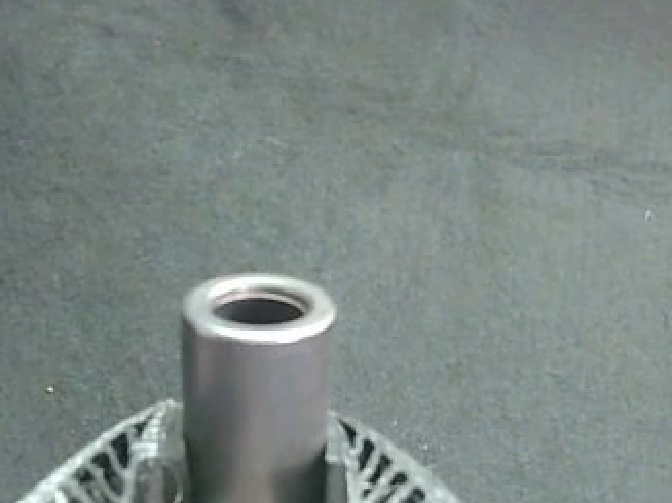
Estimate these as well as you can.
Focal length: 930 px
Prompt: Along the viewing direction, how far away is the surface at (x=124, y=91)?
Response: about 0.279 meters

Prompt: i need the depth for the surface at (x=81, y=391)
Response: about 0.244 meters

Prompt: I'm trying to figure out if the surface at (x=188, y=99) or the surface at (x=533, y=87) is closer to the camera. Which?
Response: the surface at (x=188, y=99)

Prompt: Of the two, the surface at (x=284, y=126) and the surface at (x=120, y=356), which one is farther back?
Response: the surface at (x=284, y=126)

